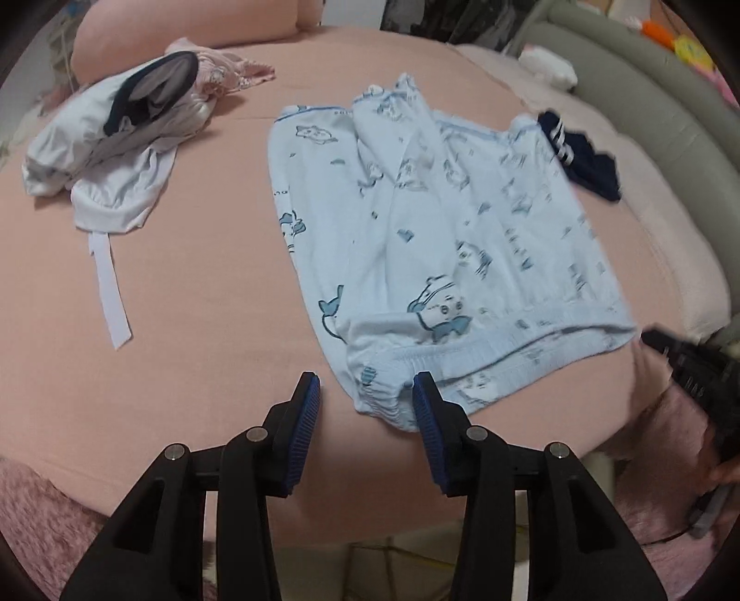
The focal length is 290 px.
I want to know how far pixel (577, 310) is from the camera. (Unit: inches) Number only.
7
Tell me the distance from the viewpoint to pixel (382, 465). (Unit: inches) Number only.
5
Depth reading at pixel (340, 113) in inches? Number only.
10
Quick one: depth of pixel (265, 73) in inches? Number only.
13
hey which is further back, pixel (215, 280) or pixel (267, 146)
pixel (267, 146)
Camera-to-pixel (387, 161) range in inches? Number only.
8
